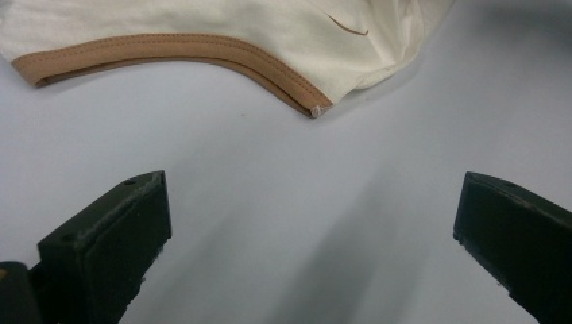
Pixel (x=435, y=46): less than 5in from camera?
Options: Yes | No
No
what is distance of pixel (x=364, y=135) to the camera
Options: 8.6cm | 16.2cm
16.2cm
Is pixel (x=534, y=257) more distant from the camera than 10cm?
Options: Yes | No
No
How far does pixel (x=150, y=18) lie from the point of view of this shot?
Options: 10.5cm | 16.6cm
16.6cm
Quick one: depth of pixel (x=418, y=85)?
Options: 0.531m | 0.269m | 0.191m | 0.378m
0.191m
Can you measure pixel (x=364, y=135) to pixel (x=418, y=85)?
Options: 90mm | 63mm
63mm
